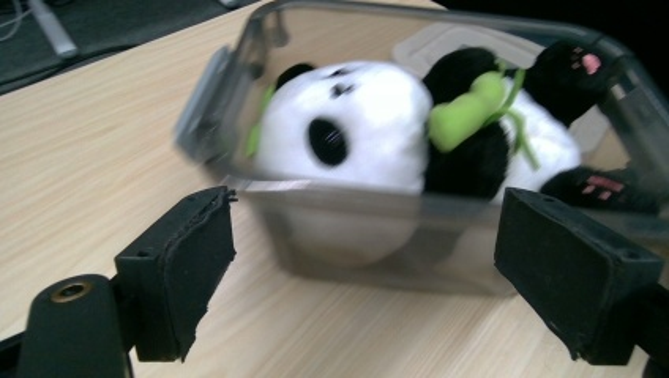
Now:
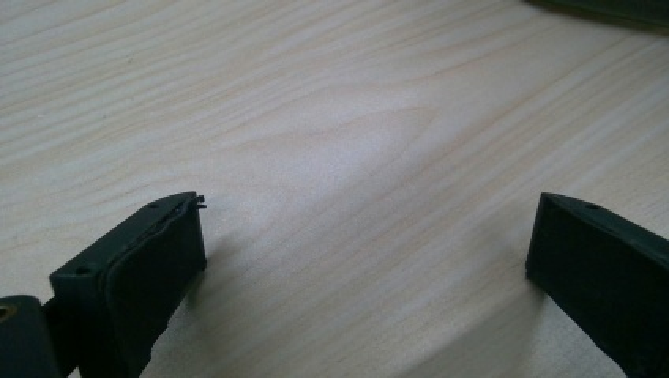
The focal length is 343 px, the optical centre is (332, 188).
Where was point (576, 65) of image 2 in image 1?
[305, 315]
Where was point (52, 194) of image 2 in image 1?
out of view
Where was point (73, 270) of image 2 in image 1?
on the gripper
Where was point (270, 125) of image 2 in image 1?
out of view
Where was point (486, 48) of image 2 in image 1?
[256, 312]
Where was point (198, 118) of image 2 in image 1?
out of view
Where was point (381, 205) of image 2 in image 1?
out of view
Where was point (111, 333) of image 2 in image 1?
on the gripper
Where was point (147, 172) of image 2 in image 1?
out of view
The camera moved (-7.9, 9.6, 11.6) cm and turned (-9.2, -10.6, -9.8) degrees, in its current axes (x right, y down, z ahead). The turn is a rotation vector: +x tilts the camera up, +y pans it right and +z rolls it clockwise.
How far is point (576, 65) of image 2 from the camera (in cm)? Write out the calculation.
Same point in image 1: (305, 315)
Lens distortion: small
With the camera's turn undone = (305, 315) rotated by (9.2, 10.6, 9.8) degrees = (353, 255)
Disparity in x = 353 - 576 = -223 px
Pixels from centre = 353 - 332 = 21 px
Depth = (focal length × move right - pixels from centre × move ahead) / disparity = (343 × (-7.9) - 21 × 11.6) / (-223) = (-2709.7 - 243.6) / (-223) = -2953.3 / (-223) = 13.2 cm
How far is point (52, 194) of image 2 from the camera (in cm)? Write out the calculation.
Same point in image 1: out of view, so can't triangulate
Depth by eye ≈ 10.8 cm
